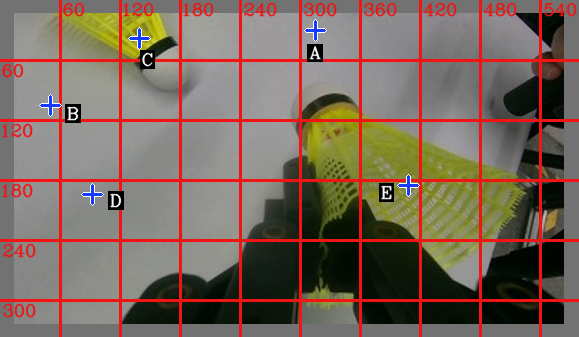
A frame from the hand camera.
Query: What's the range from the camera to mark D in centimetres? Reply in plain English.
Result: About 15.4 cm from the camera.
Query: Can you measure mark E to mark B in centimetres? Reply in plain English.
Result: About 17.9 cm apart.
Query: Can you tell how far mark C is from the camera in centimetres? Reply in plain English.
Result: Its depth is about 15.9 cm.
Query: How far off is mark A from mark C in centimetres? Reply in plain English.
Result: About 13.6 cm.
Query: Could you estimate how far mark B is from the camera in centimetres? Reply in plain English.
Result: Depth: 15.9 cm.
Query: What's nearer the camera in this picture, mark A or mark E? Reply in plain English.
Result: Mark E is closer.
